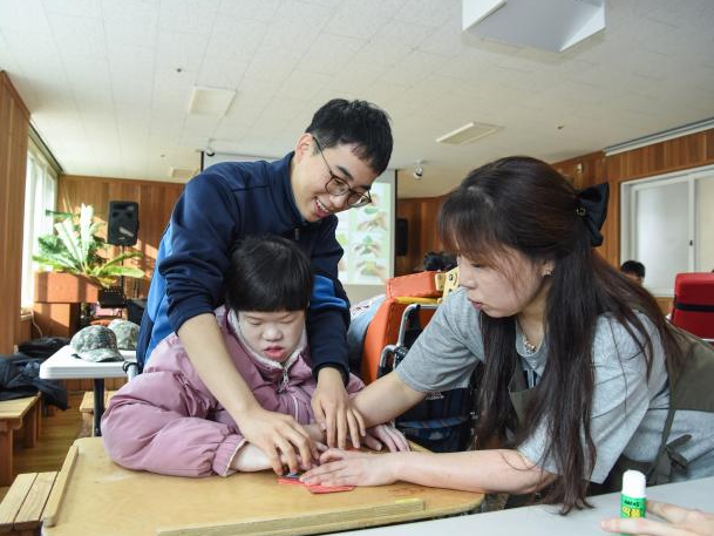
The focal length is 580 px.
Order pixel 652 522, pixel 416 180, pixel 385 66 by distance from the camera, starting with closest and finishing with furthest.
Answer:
pixel 652 522 < pixel 385 66 < pixel 416 180

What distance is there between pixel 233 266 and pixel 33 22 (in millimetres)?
3454

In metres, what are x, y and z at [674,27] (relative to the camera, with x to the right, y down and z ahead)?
(1.99, -1.51, 3.70)

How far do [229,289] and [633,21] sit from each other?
3.48 meters

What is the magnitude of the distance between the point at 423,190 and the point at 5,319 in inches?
269

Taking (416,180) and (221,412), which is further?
(416,180)

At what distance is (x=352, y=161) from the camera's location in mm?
1244

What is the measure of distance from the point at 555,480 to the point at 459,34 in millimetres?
3501

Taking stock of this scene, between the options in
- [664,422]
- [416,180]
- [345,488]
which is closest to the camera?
[345,488]

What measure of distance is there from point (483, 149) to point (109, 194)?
230 inches

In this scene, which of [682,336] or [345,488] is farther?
[682,336]

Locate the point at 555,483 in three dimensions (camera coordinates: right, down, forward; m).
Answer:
(0.31, 0.33, 0.91)

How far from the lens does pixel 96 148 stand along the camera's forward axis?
7.07m

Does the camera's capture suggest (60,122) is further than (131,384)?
Yes

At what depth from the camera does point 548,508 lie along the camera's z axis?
0.83 meters

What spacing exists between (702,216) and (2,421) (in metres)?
6.25

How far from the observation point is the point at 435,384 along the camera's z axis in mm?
1279

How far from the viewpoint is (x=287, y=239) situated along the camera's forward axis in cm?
134

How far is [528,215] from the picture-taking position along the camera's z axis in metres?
0.96

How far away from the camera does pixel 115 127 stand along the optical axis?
6126 millimetres

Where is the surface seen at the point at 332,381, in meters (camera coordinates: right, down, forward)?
(-0.05, 0.24, 1.21)

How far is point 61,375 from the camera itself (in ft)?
7.09

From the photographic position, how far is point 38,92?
493cm
